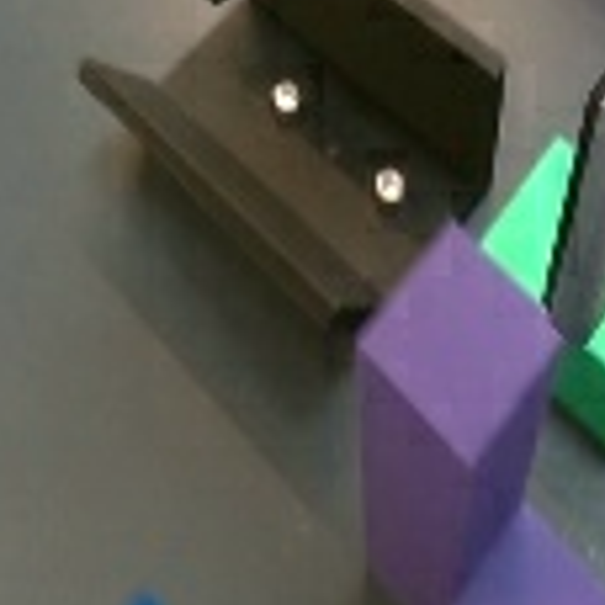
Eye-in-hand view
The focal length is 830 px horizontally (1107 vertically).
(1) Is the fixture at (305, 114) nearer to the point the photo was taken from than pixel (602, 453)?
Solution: no
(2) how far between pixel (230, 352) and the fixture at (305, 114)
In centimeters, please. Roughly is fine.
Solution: It's about 8 cm.
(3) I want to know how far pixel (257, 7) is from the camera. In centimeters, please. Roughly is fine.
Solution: Pixel (257, 7) sits about 34 cm away.
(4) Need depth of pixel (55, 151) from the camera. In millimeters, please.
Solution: 325 mm, roughly.
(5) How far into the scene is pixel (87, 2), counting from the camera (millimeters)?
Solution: Approximately 358 mm.
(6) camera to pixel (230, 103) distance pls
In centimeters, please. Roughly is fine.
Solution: Roughly 32 cm.
